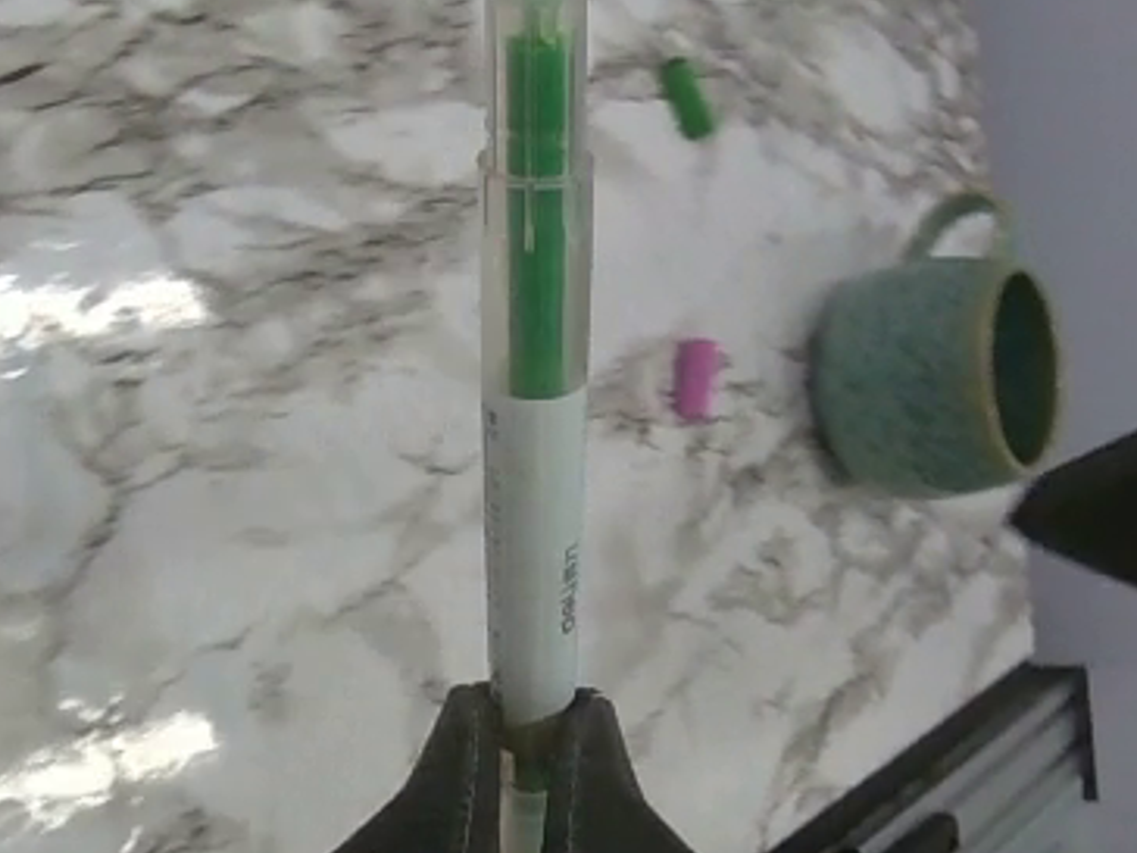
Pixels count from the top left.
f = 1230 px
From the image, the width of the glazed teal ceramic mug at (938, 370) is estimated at 116 mm.
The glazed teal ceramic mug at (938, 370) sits 502 mm from the camera.
